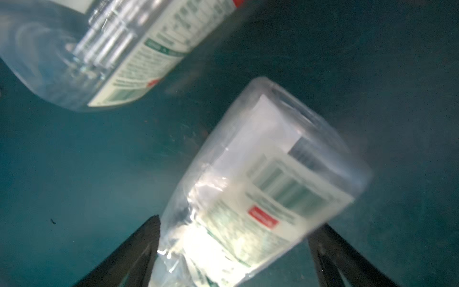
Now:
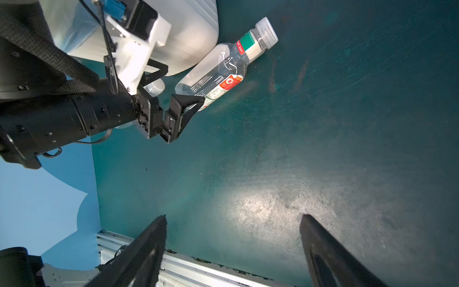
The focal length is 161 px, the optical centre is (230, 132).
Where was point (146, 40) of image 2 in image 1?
moved
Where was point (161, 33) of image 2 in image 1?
moved
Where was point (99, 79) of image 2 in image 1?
moved
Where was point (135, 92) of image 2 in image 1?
out of view
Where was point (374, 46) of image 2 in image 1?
out of view
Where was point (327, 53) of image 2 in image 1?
out of view
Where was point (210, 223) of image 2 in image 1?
out of view
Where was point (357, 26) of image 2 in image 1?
out of view
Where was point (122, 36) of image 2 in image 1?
out of view
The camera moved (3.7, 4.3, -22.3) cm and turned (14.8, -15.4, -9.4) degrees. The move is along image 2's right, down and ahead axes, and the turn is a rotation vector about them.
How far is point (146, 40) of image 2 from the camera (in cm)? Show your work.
Same point in image 1: it moved, so can't triangulate
Estimated depth ≈ 17.4 cm
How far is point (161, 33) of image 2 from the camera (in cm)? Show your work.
Same point in image 1: it moved, so can't triangulate
Estimated depth ≈ 17.9 cm
